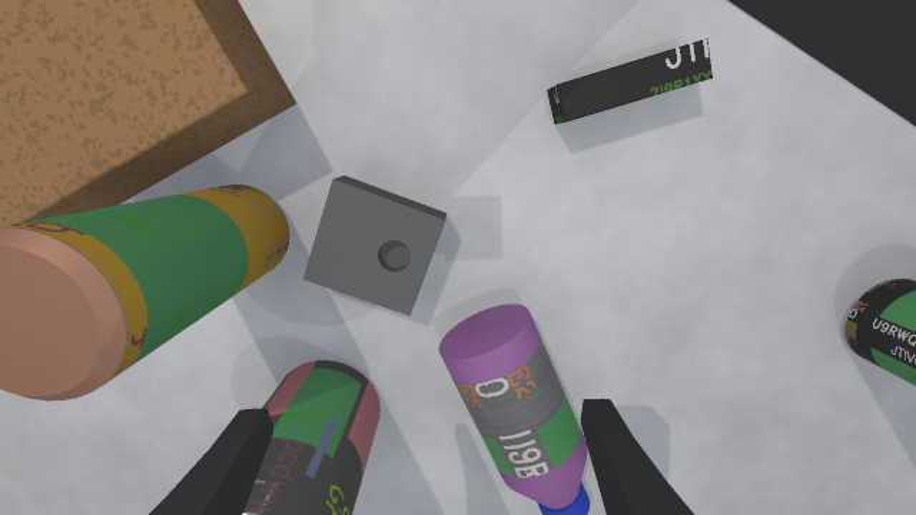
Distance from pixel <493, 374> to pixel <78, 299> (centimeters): 16.0
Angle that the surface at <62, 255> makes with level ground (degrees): 45
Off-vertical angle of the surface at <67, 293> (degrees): 90
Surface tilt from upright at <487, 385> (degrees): 75
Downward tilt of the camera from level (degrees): 75
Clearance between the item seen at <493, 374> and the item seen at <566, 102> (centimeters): 9.8
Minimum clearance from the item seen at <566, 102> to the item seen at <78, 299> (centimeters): 15.7
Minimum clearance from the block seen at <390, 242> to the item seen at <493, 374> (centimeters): 2.4
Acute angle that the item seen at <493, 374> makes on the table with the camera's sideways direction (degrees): 66
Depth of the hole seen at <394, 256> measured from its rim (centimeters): 0.8
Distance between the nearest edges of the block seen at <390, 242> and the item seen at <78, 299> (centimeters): 1.8
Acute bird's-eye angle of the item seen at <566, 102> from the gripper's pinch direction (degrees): 15
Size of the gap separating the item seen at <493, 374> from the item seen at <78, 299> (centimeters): 10.0
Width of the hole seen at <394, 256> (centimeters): 1.7
